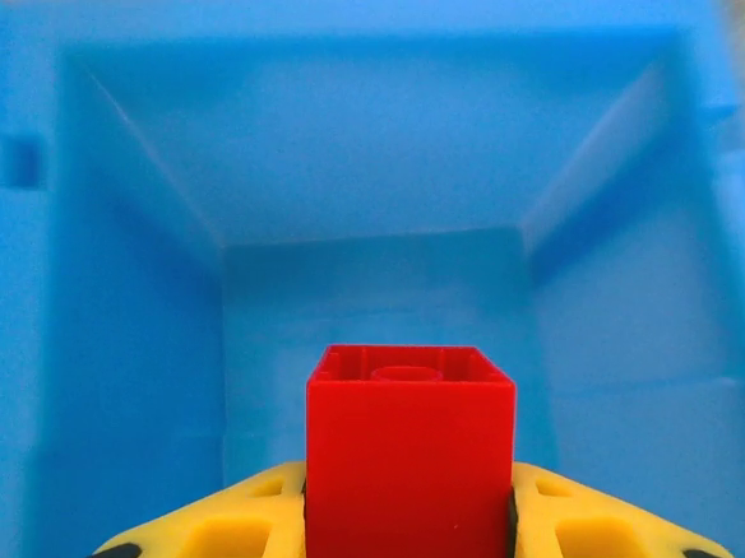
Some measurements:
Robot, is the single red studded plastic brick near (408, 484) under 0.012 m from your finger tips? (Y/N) N
